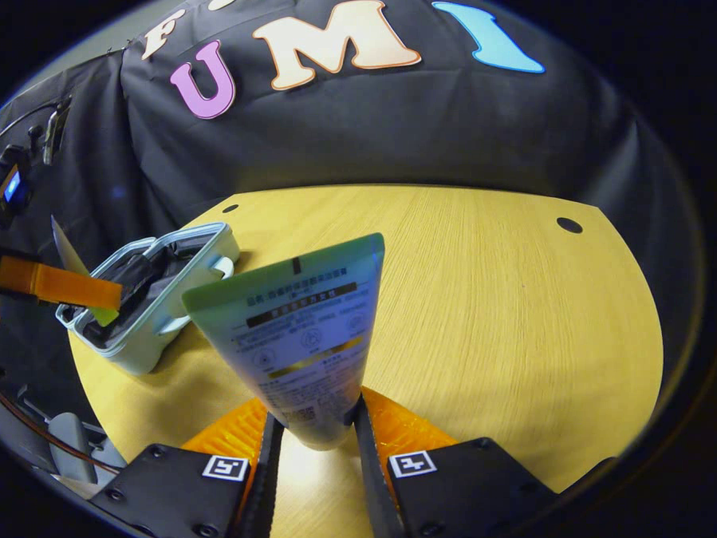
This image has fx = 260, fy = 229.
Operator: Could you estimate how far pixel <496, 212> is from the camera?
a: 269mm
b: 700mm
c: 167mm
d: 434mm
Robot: d
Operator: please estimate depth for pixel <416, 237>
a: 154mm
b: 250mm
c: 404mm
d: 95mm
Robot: c
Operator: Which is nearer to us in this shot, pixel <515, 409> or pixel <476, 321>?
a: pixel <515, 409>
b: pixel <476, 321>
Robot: a
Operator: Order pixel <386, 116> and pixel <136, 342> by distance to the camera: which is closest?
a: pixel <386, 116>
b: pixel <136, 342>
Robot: b
